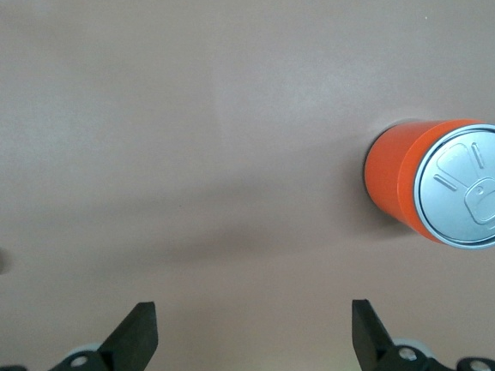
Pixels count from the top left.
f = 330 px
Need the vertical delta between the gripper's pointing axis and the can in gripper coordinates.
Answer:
The can is 36 millimetres up.
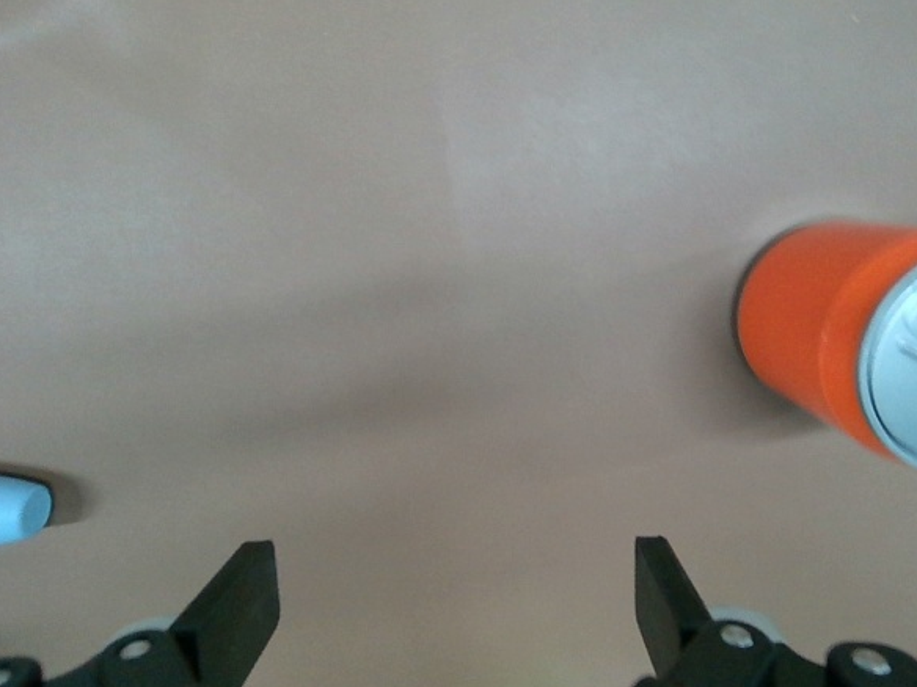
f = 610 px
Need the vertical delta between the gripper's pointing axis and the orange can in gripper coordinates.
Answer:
The orange can is 35 millimetres up.
